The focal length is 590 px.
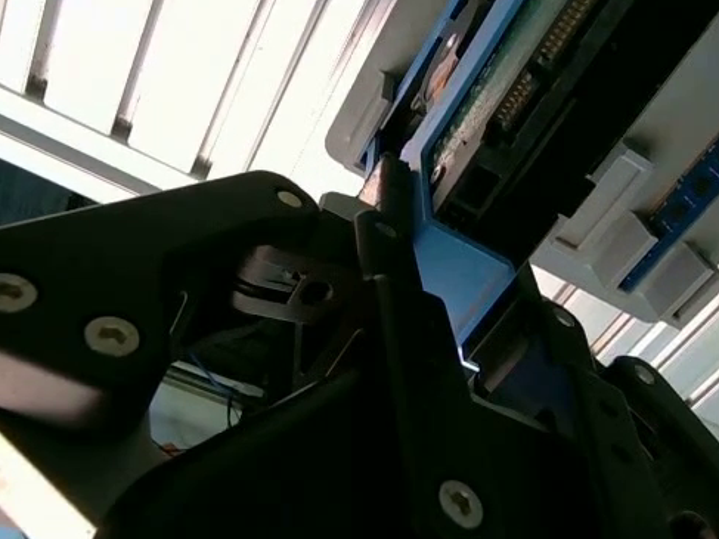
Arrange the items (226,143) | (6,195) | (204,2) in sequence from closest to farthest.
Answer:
1. (204,2)
2. (226,143)
3. (6,195)

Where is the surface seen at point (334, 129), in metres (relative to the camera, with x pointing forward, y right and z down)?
(0.267, -0.011, -0.064)

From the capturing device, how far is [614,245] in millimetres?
279

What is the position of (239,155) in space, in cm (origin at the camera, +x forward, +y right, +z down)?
(28.4, -5.7, -5.5)

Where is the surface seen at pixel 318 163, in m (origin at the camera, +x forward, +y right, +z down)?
(0.283, -0.020, -0.051)

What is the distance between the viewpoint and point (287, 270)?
0.11 meters

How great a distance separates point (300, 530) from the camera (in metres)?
0.06

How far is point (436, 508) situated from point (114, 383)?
0.04m

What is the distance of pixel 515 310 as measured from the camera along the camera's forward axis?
12.8 cm

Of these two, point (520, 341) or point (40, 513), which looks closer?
point (40, 513)

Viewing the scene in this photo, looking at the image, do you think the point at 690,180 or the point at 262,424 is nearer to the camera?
the point at 262,424

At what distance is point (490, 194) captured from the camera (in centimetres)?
12.2

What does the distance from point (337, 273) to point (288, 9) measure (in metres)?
0.18

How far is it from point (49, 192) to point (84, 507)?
1.32 meters

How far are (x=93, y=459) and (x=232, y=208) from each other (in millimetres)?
46

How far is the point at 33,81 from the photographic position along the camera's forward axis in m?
0.27

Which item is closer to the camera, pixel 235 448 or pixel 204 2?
pixel 235 448

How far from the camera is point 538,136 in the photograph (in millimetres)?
114

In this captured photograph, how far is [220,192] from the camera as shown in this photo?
0.10 meters

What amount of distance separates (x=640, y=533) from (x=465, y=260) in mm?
68

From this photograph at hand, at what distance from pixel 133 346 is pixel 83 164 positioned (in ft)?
0.83

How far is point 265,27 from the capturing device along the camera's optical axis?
252 millimetres

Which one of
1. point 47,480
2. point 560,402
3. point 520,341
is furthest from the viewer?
point 520,341
